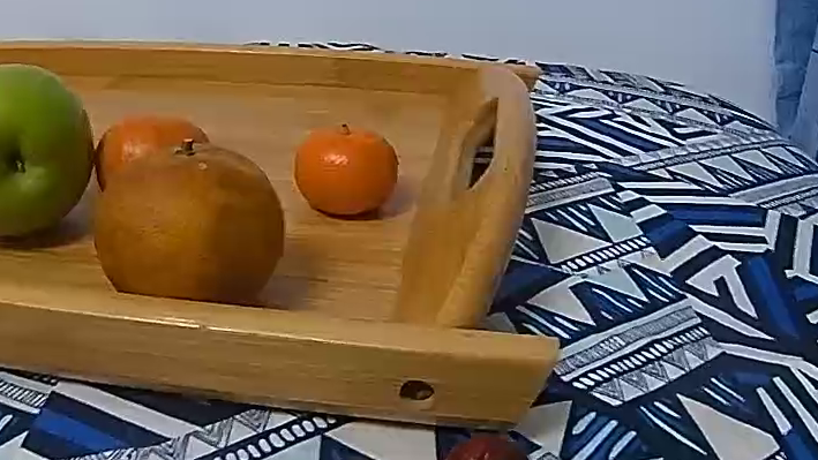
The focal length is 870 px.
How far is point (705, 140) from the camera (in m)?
0.453
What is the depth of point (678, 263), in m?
0.310
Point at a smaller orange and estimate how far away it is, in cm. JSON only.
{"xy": [346, 170], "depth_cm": 28.3}
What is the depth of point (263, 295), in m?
0.248
